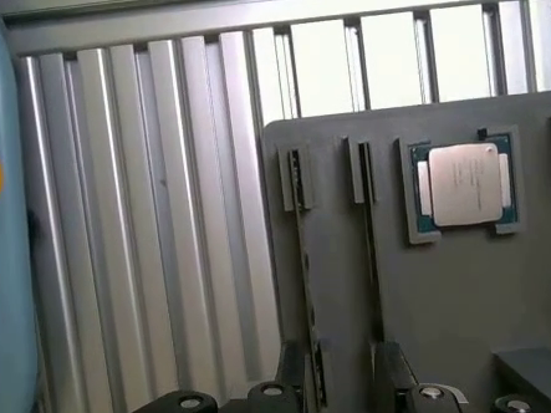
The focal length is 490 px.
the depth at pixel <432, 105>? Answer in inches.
The depth of pixel <432, 105> is 10.6 in.
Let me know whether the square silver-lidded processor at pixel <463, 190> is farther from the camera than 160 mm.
Yes.
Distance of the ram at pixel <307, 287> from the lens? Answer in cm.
The distance from the camera to the ram at pixel <307, 287> is 26.9 cm.
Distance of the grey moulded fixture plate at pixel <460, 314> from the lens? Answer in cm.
The camera is separated from the grey moulded fixture plate at pixel <460, 314> by 27.0 cm.
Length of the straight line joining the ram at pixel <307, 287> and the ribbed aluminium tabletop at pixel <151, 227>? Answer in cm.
The distance from the ram at pixel <307, 287> to the ribbed aluminium tabletop at pixel <151, 227> is 9.6 cm.
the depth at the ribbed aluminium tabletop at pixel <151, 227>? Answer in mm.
Along the camera's viewing axis, the ribbed aluminium tabletop at pixel <151, 227> is 283 mm out.
